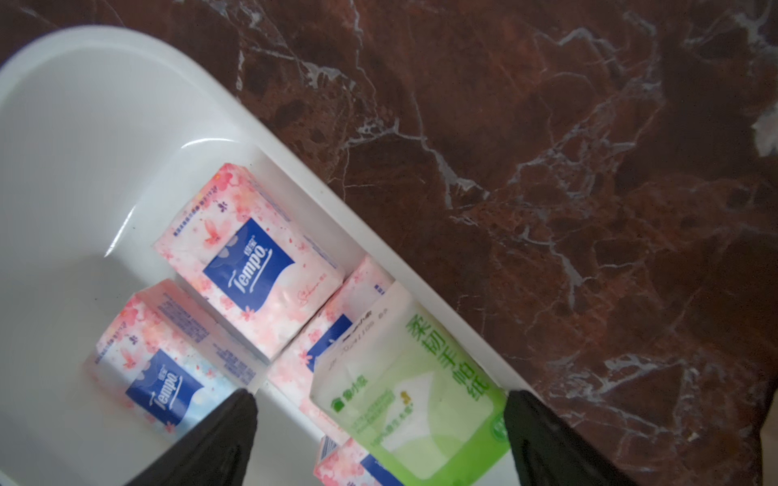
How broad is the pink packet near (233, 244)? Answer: Looks like 72 mm.
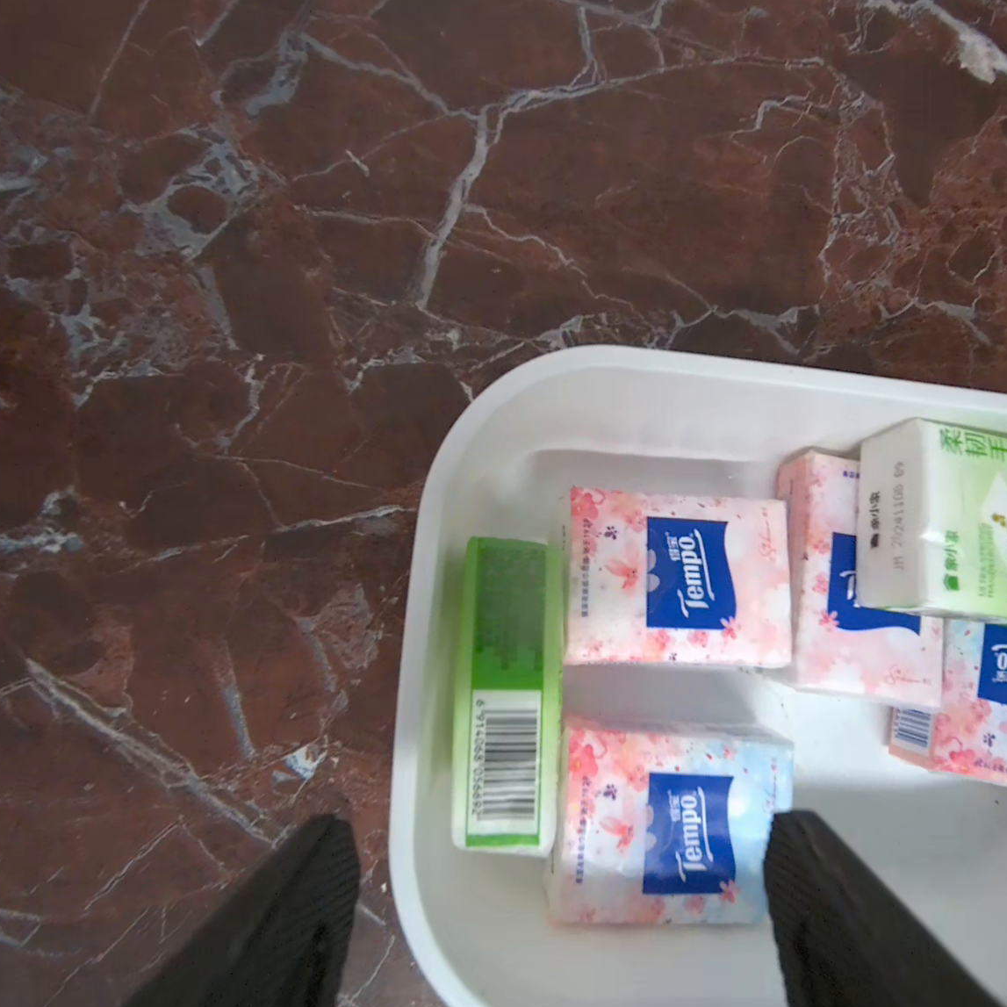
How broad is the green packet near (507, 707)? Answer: Looks like 27 mm.
